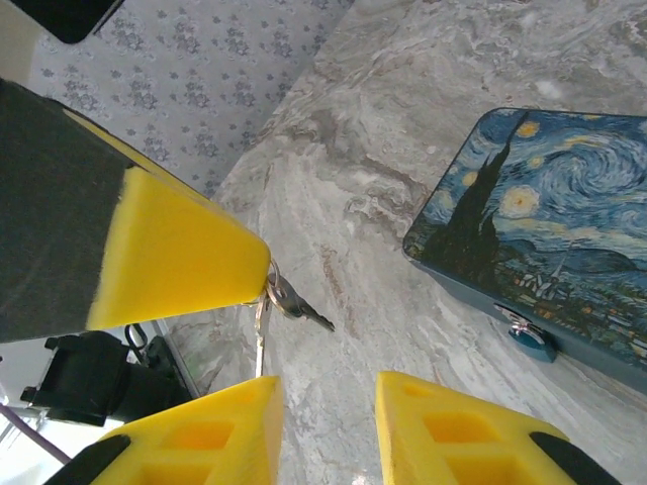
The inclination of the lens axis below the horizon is 41°.
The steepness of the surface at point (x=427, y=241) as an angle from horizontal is 0°.
